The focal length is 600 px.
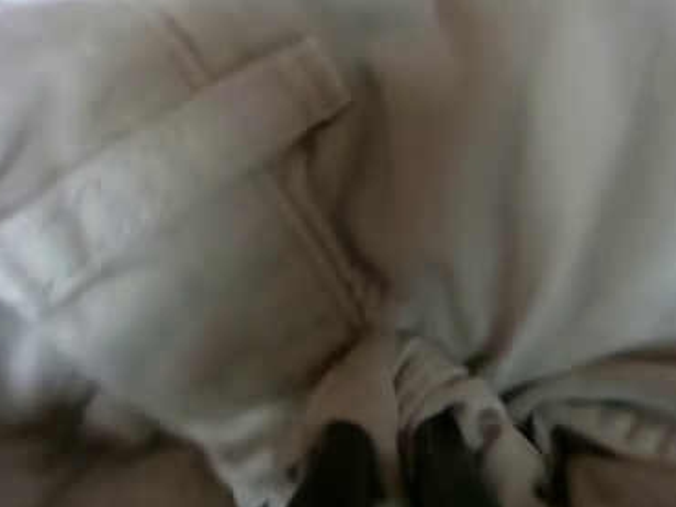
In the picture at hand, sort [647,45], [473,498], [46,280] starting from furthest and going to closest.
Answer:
1. [46,280]
2. [647,45]
3. [473,498]

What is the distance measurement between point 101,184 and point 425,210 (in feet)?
0.243

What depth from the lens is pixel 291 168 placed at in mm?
135

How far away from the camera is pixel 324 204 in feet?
0.455

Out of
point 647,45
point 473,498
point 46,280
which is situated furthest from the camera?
point 46,280

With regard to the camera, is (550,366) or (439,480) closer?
(439,480)

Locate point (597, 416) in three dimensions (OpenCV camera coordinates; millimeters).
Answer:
(58, 36, 129)

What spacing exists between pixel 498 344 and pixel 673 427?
45 mm

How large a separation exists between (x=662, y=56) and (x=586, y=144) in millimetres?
25

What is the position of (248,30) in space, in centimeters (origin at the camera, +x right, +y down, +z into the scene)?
(-1.8, -4.7, 12.6)

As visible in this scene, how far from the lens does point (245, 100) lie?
0.427 feet

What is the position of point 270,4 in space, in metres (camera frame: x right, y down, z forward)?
(-0.014, -0.051, 0.122)

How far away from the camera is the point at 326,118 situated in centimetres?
13.0

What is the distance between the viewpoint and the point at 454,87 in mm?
127

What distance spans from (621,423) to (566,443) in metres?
0.013

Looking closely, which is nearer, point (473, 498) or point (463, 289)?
point (473, 498)

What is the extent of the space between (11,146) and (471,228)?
0.348 ft

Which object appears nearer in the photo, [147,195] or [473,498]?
[473,498]

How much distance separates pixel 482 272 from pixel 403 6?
0.200ft

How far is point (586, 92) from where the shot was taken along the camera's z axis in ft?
0.411

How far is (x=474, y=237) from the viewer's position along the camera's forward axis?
13.5cm

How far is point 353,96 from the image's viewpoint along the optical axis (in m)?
0.130

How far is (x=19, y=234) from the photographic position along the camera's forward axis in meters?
0.145
